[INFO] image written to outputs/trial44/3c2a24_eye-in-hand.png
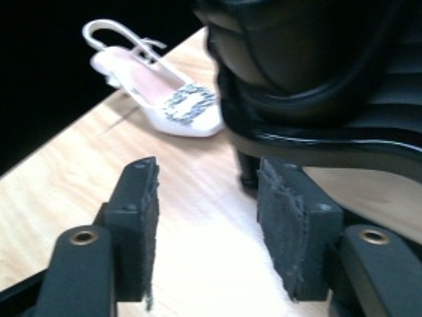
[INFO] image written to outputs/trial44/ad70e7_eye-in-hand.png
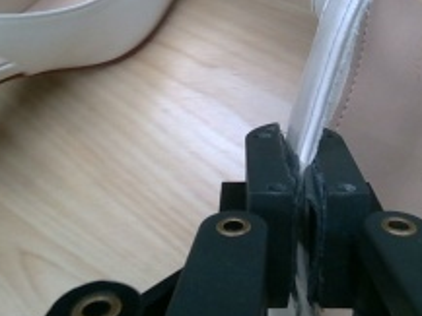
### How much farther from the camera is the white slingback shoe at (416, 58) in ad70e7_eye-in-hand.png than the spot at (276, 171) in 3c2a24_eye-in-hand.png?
2.7 centimeters

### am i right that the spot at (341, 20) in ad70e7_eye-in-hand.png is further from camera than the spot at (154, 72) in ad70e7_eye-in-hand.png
No

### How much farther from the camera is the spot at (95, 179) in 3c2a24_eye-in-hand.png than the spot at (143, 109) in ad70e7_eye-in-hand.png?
15.8 centimeters

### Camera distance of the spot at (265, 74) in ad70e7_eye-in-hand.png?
~21.1 centimeters

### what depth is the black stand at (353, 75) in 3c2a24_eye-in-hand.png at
~18.3 centimeters

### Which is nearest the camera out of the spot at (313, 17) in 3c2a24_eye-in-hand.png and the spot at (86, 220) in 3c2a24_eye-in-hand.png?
The spot at (313, 17) in 3c2a24_eye-in-hand.png

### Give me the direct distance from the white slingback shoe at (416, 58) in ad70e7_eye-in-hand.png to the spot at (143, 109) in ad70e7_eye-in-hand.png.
~14.1 centimeters

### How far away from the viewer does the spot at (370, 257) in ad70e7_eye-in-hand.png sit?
~6.4 centimeters

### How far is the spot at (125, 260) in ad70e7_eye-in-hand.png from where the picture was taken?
~19.4 centimeters

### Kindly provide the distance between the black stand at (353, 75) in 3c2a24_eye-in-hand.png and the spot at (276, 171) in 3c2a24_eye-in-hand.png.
~11.5 centimeters

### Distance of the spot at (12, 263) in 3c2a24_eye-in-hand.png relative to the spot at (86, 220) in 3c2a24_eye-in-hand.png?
~9.0 centimeters

